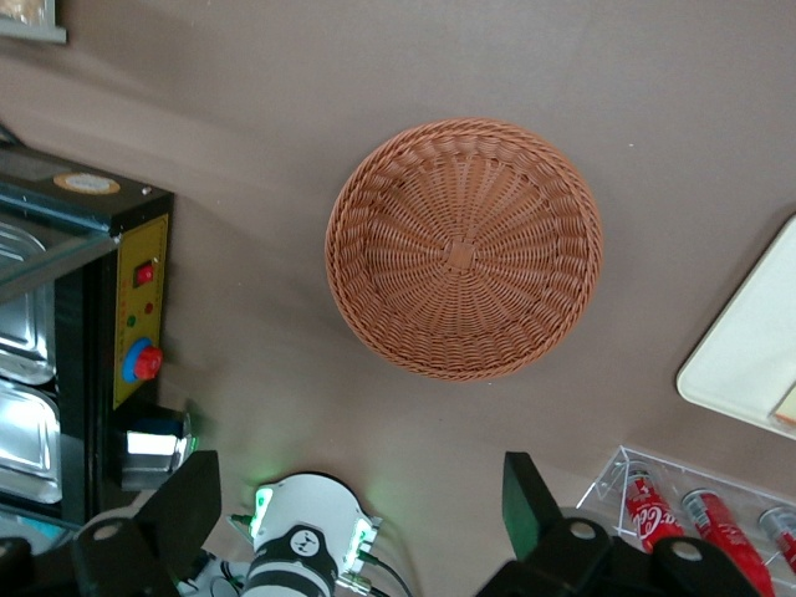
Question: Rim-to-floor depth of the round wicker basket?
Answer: 4.4 centimetres

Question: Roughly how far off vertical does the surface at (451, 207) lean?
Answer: 89°

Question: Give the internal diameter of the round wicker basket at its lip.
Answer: 27.2 centimetres

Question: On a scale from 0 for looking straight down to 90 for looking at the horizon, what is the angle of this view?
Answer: 25°

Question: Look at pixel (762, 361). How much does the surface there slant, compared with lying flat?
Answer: 0°

